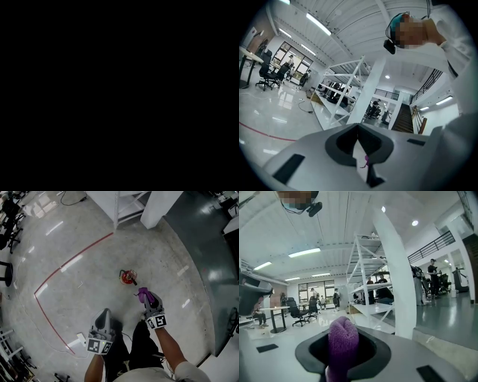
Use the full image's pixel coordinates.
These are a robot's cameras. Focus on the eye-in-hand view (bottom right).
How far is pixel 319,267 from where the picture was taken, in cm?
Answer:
392.1 centimetres
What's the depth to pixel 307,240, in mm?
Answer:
1789 millimetres
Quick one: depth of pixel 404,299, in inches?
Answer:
35.9 inches
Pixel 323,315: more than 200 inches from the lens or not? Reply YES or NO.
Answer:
NO
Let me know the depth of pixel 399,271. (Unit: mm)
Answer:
956 millimetres
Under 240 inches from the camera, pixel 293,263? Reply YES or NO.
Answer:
YES
